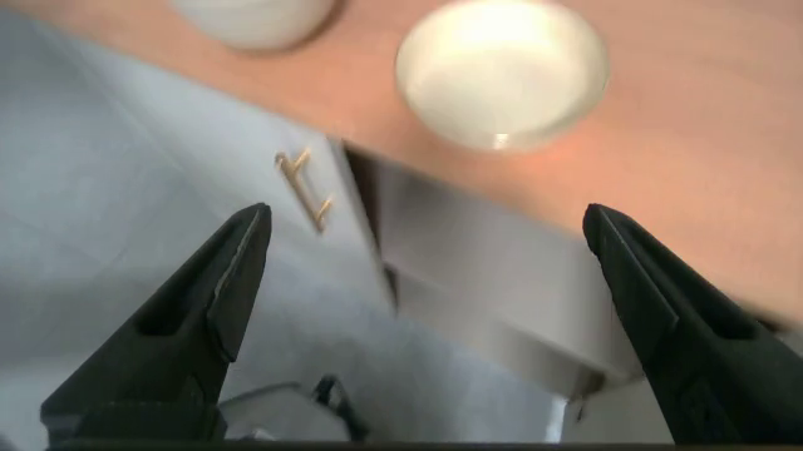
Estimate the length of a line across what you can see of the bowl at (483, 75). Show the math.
True size ≈ 16.2 cm
Endpoints: (395, 75), (607, 75)
Apparent size = 607 − 395 = 212 px
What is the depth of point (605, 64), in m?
0.30
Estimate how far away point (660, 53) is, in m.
0.34
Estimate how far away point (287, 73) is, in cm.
37.6
